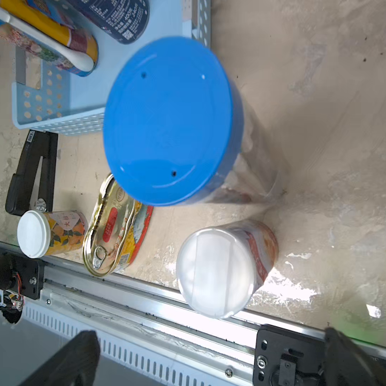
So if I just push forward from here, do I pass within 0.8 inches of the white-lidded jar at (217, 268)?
no

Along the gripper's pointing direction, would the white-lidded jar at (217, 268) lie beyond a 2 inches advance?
yes

